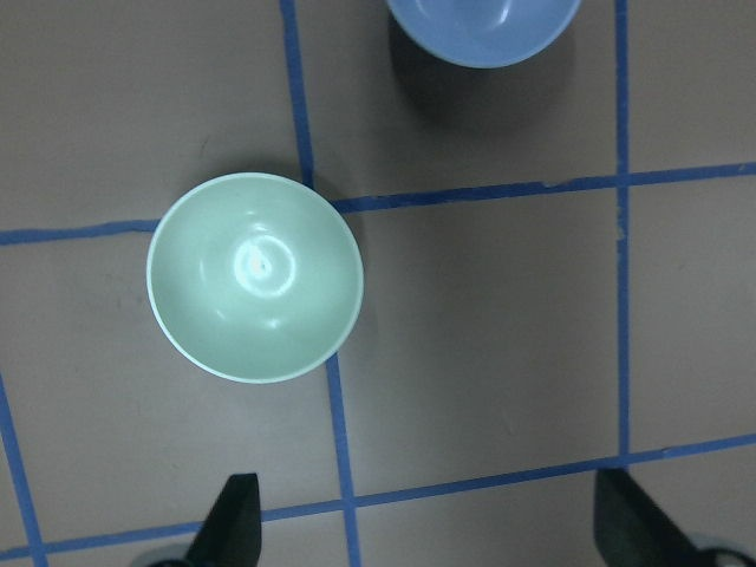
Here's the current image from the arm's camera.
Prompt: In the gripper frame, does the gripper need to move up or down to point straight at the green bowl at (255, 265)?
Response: up

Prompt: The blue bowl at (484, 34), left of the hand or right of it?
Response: right

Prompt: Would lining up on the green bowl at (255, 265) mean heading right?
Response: no

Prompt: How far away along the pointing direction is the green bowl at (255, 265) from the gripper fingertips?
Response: 24.6 cm

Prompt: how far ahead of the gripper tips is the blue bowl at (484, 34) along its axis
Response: 25.0 cm

